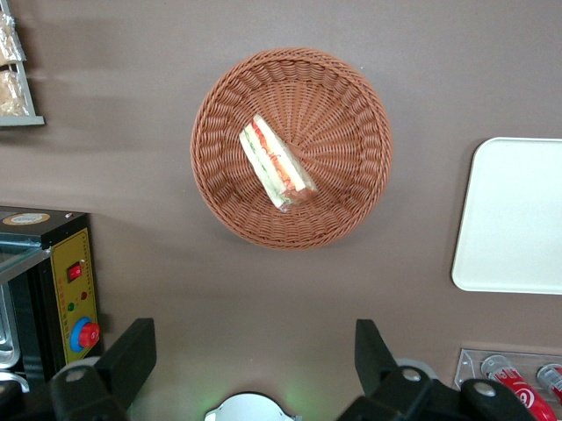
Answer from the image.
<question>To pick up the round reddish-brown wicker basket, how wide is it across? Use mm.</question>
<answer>About 292 mm.</answer>
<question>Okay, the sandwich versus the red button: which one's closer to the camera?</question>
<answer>The sandwich.</answer>
